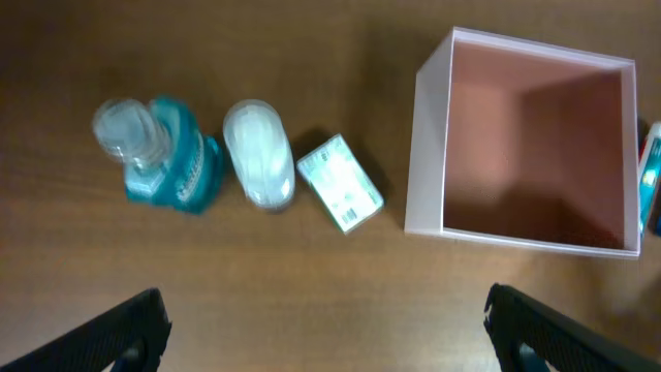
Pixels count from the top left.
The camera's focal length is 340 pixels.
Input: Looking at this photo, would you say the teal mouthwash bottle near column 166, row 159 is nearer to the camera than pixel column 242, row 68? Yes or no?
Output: yes
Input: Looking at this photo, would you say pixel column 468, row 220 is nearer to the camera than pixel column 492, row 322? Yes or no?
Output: no
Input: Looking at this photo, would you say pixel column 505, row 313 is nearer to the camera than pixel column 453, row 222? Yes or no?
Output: yes
